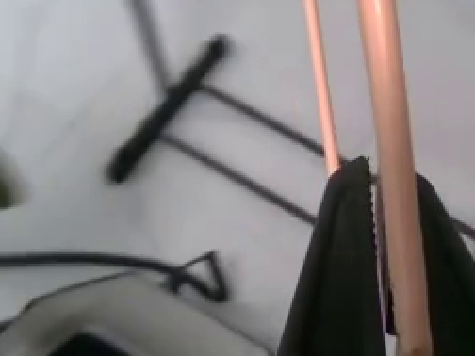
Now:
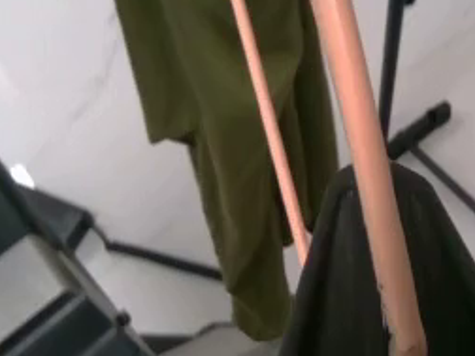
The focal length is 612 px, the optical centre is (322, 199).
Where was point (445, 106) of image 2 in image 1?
[223, 38]
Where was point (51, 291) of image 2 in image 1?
out of view
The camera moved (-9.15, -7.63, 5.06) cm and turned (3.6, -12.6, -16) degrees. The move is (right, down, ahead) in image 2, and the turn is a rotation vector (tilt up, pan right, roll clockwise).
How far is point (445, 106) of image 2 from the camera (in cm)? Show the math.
In image 1: (223, 38)
Lens distortion: small
Without the rotation = (223, 38) rotated by (-3.6, 12.6, 16) degrees = (399, 77)
Parallax in x = 399 - 445 = -46 px
Pixels from centre = 399 - 322 = 77 px
Depth = (focal length * move right - pixels from centre * move ahead) / parallax = (612 * (-9.15) - 77 * 5.06) / (-46) = (-5599.8 - 389.62) / (-46) = -5989.42 / (-46) = 130.2 cm
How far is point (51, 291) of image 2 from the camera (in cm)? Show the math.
In image 1: out of view, so can't triangulate
Estimated depth ~ 39.0 cm
